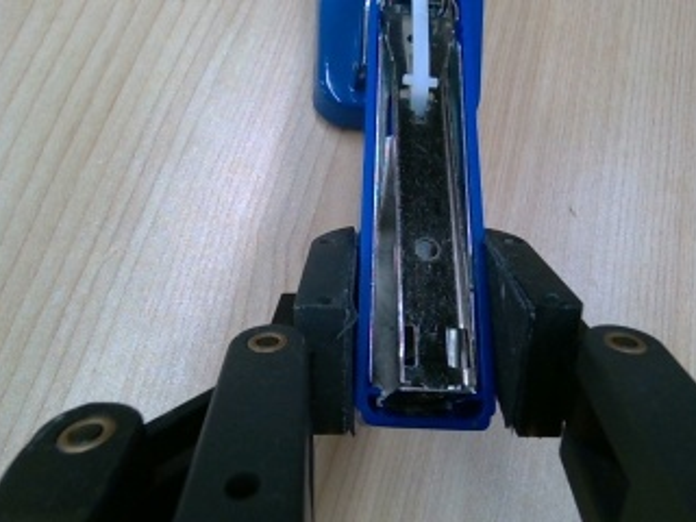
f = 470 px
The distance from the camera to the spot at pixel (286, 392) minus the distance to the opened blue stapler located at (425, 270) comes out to -0.023 m.
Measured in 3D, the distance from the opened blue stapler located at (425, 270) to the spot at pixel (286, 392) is 0.035 m.
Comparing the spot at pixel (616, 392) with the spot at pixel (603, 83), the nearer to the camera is the spot at pixel (616, 392).
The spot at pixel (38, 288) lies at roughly 0.124 m from the camera.
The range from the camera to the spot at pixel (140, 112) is 0.138 m.
